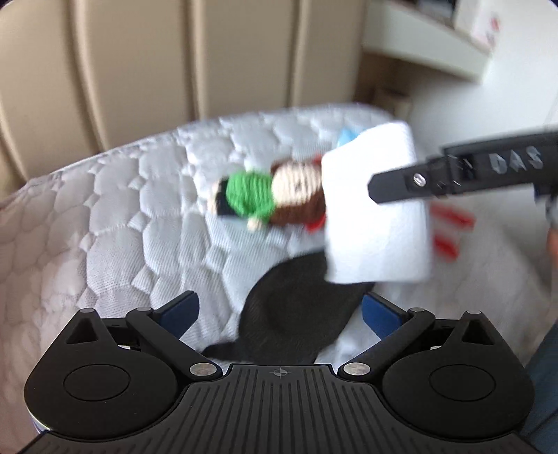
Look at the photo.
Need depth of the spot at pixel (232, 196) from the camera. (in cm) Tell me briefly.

The z-distance from the camera to the spot at pixel (232, 196) is 23.7 cm.

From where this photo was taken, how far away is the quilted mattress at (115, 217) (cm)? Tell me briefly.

The quilted mattress at (115, 217) lies at roughly 25.0 cm from the camera.

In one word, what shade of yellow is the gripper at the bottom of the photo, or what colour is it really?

Black

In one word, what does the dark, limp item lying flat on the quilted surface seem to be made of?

Fabric

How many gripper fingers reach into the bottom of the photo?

Two fingers

